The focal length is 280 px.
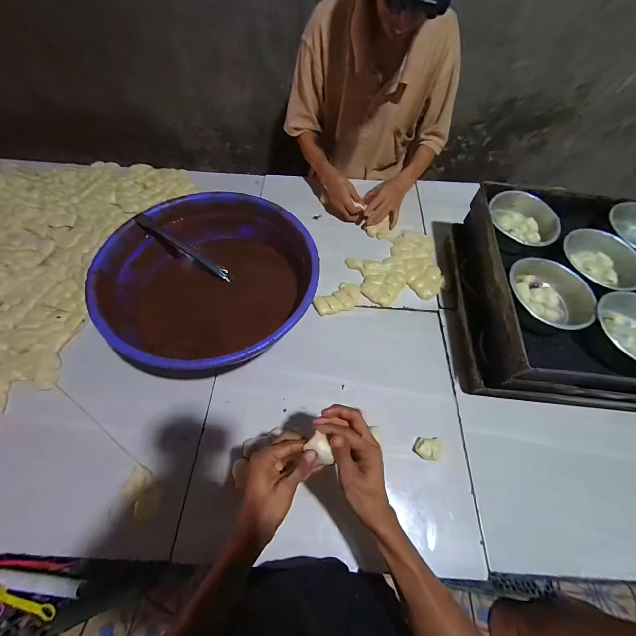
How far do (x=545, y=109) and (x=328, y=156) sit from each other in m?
0.879

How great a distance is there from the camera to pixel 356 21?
0.666 metres

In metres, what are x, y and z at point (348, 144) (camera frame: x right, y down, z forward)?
(0.093, -0.530, 0.868)

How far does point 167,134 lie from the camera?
108.6cm

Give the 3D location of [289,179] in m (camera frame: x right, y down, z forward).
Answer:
(-0.095, -0.457, 0.936)

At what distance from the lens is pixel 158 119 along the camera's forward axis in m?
1.044

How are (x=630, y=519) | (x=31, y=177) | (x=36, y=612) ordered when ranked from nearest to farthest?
1. (x=36, y=612)
2. (x=630, y=519)
3. (x=31, y=177)

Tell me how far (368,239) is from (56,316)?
2.527ft

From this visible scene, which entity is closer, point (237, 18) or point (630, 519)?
point (630, 519)

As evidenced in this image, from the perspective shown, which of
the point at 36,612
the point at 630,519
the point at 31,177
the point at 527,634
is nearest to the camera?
the point at 36,612

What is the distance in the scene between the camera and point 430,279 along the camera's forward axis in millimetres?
721

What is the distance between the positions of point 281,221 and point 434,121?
59.0cm

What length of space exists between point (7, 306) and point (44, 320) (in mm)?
92

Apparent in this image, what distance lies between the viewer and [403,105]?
2.611 ft

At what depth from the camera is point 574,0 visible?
86.1 cm

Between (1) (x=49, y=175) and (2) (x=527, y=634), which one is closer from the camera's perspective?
(1) (x=49, y=175)

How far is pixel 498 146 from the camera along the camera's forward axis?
124.5 centimetres

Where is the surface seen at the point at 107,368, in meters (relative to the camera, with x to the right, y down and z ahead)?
(-0.426, 0.102, 0.574)

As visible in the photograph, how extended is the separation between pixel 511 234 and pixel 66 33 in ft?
4.266

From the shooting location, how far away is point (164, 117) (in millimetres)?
1052

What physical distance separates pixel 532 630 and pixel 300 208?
1601 mm

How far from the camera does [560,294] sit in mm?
575

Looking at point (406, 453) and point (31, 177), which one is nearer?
point (406, 453)
